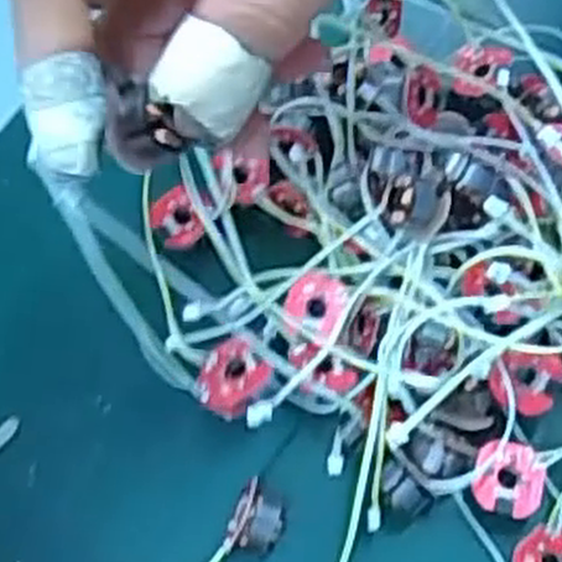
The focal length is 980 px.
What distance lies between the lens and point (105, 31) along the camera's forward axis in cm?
21.3

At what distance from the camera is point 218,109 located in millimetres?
190

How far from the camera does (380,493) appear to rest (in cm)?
28.4

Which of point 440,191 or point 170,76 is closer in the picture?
point 170,76

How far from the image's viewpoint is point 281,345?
301 millimetres

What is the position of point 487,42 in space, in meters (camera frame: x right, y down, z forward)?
(0.070, -0.081, 0.326)

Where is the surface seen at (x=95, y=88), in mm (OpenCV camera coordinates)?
(-35, -36, 183)

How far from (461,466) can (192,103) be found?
0.143 meters

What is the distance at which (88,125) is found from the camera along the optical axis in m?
0.180

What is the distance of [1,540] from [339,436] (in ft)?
0.329

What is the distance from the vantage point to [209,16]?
0.607 ft

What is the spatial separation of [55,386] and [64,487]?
0.030 m

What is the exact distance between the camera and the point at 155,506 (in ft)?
0.969

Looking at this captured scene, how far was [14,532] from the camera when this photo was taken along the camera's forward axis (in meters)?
0.296

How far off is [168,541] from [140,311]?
65 millimetres

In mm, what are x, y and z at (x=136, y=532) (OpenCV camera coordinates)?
(-40, 70, 293)

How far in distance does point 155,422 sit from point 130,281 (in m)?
0.042

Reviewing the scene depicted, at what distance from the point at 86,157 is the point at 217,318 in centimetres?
13.1

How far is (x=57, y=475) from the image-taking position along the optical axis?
11.84 inches
